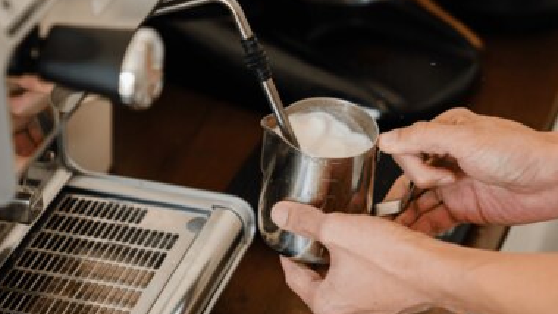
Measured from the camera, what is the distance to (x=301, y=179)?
755 millimetres

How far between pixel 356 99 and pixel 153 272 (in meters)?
0.33

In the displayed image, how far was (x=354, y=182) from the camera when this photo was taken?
759mm

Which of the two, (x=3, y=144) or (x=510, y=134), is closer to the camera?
(x=3, y=144)

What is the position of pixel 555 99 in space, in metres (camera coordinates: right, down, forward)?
(0.30, -0.06, 1.19)

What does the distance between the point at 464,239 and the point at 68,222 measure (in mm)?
352

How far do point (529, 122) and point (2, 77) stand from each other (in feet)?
2.47

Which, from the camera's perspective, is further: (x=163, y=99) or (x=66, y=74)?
(x=163, y=99)

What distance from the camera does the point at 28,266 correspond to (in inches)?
32.0

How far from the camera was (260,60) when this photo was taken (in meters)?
0.72

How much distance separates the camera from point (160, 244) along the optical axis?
0.83 m

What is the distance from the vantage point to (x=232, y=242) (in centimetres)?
83

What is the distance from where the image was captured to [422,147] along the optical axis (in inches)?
32.6

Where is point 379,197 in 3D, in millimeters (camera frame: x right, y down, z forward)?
(84, 34, 919)

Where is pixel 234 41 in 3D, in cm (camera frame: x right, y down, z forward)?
(-5, -12, 111)

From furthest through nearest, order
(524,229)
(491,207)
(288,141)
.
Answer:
(524,229)
(491,207)
(288,141)

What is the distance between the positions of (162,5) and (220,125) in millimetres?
438

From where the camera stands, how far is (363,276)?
0.74 m

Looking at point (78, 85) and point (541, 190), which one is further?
point (541, 190)

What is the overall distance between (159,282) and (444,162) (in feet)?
0.80

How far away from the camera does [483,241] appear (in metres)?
0.98

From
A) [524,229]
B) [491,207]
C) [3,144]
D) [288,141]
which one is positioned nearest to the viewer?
[3,144]

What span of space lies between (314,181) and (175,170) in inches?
14.0
